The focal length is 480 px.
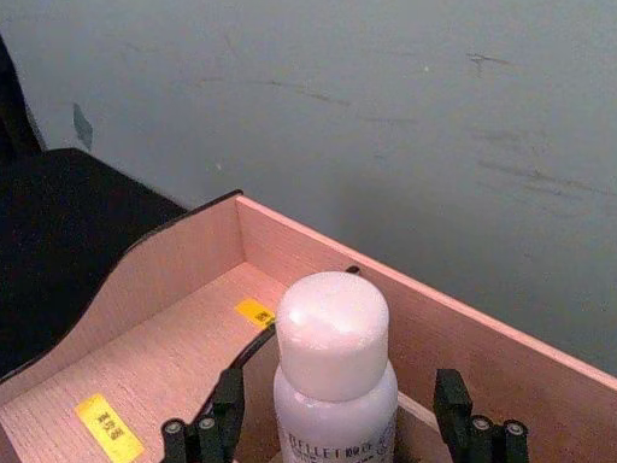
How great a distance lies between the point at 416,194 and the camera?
0.333 meters

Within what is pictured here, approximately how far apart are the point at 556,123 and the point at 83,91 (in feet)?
2.019

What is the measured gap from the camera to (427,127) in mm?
302

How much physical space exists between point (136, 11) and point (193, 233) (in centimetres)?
29.6

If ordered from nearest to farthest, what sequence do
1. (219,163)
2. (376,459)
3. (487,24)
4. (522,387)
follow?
(376,459) → (522,387) → (487,24) → (219,163)

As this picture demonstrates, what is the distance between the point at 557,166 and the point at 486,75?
64 millimetres

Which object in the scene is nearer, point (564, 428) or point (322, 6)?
point (564, 428)

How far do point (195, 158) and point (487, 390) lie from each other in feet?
1.315

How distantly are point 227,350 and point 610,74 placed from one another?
24.4cm

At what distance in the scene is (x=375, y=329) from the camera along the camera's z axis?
0.139 metres

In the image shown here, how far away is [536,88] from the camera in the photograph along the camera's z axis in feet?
0.800

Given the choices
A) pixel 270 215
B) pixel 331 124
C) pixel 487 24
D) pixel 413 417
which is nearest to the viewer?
pixel 413 417

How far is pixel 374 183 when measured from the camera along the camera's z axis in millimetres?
356

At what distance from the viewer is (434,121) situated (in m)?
0.296

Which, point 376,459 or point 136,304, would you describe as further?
point 136,304

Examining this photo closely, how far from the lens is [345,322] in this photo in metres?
0.138

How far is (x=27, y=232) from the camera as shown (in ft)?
1.848

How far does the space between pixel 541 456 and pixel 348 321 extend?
150mm

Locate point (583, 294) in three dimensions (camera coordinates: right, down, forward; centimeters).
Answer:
(16.4, 3.8, 27.8)

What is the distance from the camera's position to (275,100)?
392mm

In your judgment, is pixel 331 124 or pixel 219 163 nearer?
pixel 331 124

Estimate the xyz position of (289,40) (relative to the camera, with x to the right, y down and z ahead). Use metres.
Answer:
(-0.014, -0.141, 0.349)

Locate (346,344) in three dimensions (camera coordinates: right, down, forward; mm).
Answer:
(11, 32, 135)
